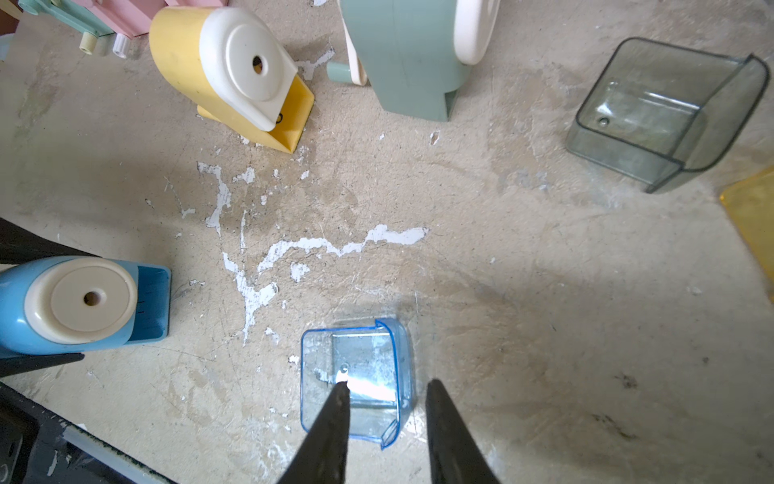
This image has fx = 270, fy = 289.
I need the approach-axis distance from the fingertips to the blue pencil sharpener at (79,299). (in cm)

roughly 6.5cm

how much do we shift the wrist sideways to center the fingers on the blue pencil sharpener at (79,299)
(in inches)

7.2in to the left

